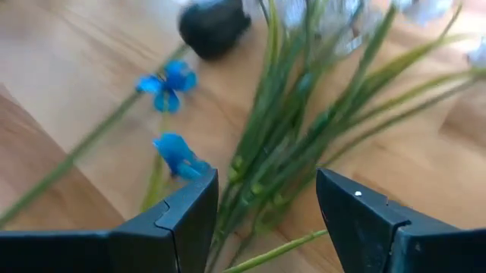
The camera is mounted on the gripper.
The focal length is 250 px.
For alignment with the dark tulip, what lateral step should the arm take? 3.1 cm to the left or so.
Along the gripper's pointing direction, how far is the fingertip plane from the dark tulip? 6.4 cm ahead.
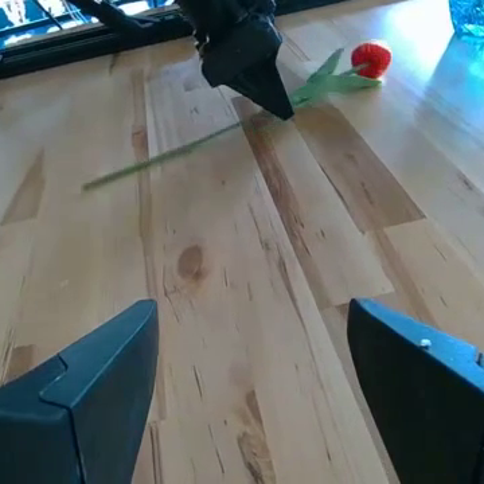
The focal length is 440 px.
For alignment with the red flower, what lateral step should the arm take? 13.4 cm to the right or so.
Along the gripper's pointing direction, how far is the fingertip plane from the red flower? 35.6 cm ahead.
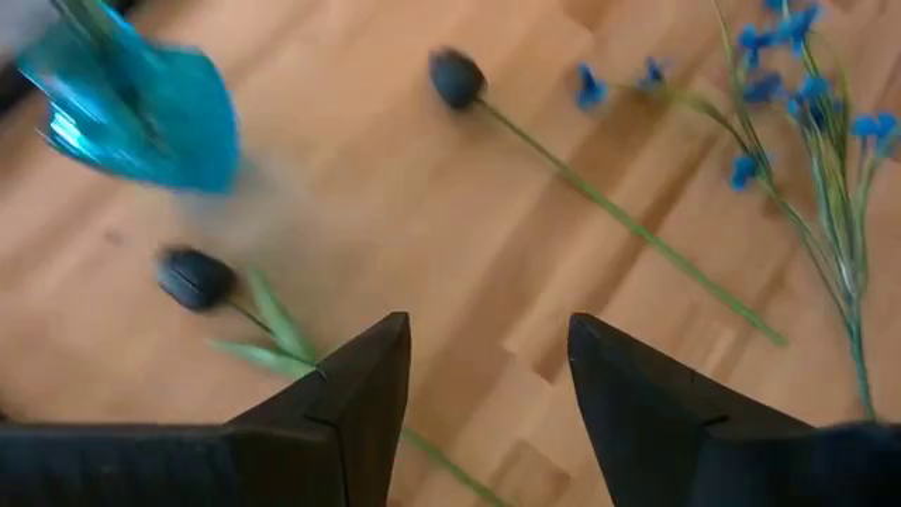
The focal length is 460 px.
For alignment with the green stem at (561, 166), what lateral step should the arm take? 7.0 cm to the right or so.
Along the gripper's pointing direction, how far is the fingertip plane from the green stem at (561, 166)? 25.2 cm ahead.
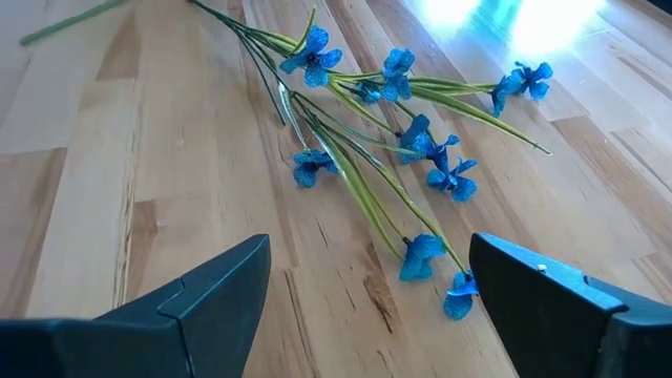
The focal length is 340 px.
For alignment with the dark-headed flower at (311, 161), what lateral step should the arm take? 3.2 cm to the left or so.
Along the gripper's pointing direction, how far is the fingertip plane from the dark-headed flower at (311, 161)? 12.2 cm ahead.
